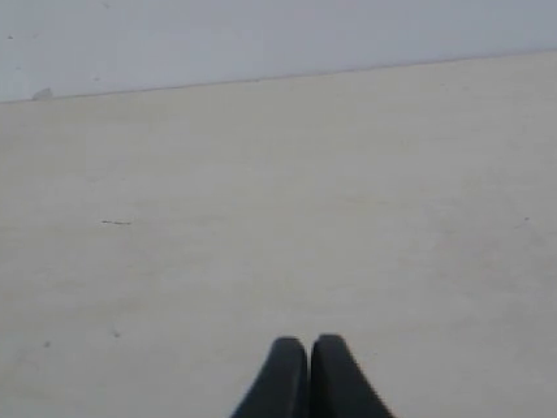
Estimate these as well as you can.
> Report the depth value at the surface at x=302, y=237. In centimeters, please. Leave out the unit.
43.9
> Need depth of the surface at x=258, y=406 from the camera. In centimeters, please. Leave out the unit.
9.0
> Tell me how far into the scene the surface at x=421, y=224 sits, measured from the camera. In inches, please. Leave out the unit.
17.2
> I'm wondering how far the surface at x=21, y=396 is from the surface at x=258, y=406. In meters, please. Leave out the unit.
0.302
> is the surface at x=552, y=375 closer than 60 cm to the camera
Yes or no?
Yes.
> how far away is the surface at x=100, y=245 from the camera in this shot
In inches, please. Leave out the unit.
17.9
